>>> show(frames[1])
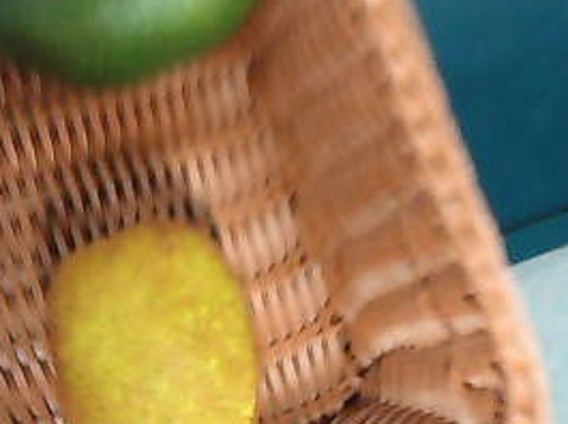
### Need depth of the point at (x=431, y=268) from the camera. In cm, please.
26.4 cm

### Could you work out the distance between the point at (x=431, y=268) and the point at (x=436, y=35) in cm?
10.2 cm

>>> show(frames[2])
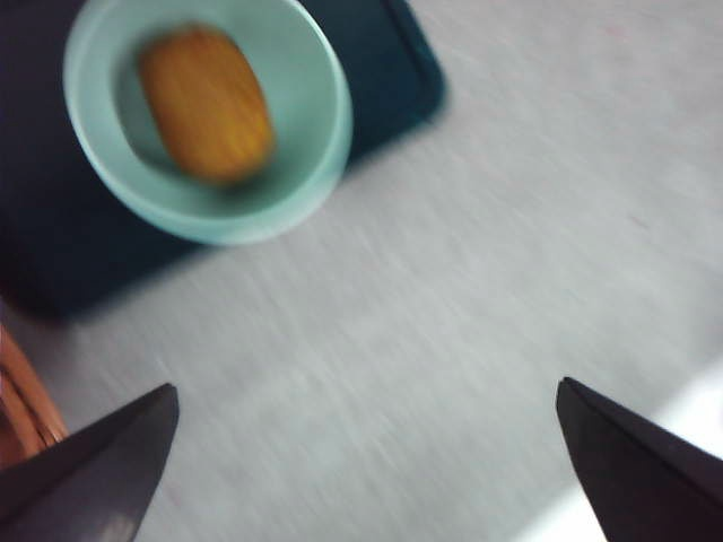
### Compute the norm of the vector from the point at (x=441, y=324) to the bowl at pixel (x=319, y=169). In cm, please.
13.0 cm

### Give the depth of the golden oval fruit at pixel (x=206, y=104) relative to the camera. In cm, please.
25.0 cm

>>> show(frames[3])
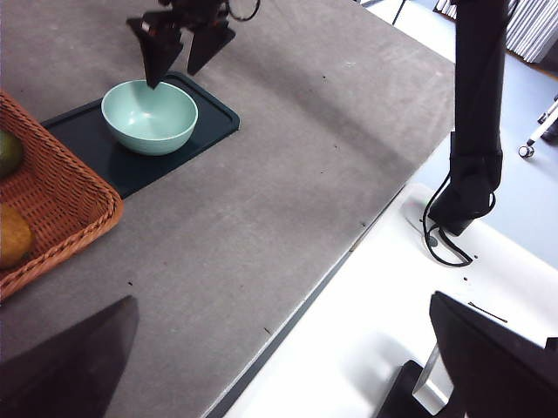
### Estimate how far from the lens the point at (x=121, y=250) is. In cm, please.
46.1 cm

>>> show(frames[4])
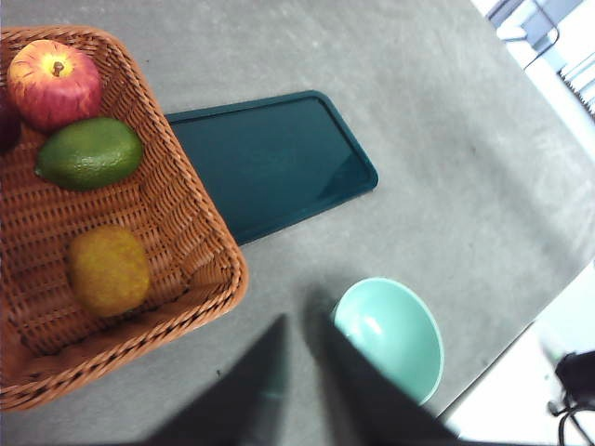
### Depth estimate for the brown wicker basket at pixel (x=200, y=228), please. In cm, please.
36.3 cm

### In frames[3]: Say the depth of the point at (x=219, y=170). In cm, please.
57.6 cm

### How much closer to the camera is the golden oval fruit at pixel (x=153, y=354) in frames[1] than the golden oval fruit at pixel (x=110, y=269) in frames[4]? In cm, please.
6.7 cm

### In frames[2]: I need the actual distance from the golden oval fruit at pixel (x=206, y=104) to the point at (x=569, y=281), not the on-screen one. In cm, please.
25.6 cm

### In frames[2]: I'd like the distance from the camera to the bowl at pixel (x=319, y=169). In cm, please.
26.1 cm

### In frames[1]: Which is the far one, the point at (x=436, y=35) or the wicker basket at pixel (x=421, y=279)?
the point at (x=436, y=35)

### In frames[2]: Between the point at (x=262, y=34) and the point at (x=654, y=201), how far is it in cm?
29.1 cm

